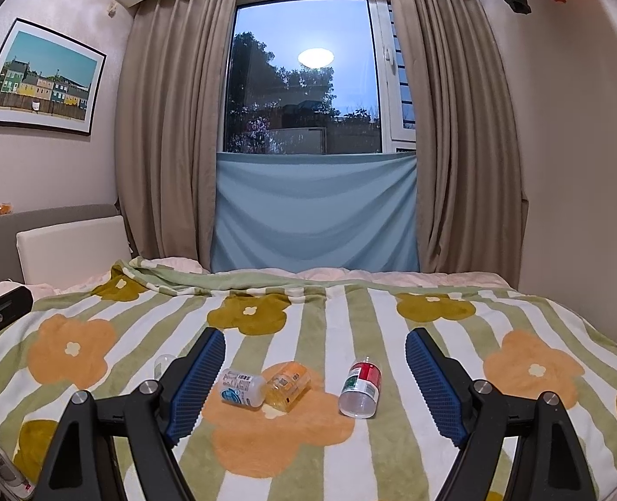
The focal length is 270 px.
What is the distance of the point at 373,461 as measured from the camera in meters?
0.281

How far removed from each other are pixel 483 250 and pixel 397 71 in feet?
3.564

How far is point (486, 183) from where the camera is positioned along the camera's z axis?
110.6cm

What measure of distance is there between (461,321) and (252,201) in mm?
1104

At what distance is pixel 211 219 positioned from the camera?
4.189ft

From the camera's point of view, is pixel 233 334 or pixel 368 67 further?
pixel 368 67

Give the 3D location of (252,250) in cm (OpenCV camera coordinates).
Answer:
(-29.5, 0.0, 139.7)

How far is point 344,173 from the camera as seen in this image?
4.278 ft

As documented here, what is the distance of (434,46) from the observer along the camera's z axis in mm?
940

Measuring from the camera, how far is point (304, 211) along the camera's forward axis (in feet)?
4.424

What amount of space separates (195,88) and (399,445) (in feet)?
4.932

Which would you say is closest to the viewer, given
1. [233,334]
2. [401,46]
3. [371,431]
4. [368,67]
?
[371,431]

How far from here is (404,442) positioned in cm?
30.7

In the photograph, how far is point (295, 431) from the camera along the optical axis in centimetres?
35.5

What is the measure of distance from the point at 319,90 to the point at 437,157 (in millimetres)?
726

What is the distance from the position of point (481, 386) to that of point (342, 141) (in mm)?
1410

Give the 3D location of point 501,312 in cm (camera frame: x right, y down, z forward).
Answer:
(53.1, 16.6, 58.2)

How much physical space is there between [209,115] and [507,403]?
1384 mm

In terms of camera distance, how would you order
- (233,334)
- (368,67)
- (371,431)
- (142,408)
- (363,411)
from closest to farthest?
1. (142,408)
2. (371,431)
3. (363,411)
4. (233,334)
5. (368,67)

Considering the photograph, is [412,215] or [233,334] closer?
[233,334]

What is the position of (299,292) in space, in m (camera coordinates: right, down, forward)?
(-0.030, 0.137, 0.861)

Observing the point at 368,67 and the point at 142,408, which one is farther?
the point at 368,67

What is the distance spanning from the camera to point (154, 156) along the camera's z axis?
1.120 meters
